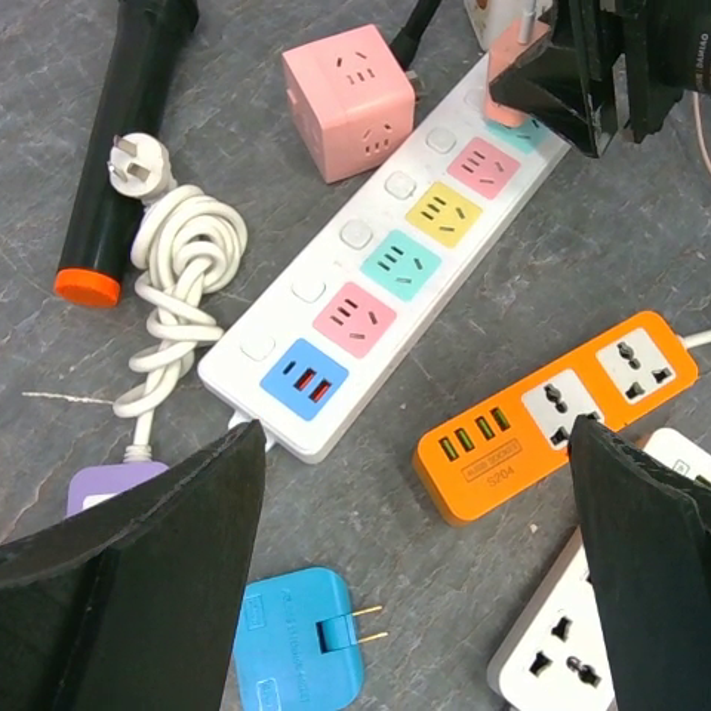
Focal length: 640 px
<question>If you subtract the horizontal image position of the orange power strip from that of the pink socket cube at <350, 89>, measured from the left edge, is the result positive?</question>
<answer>no</answer>
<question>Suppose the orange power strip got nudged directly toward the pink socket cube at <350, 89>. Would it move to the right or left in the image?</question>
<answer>left</answer>
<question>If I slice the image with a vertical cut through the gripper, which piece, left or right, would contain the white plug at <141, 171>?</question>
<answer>left</answer>
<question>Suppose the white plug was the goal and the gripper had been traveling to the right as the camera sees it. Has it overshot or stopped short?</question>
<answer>overshot</answer>
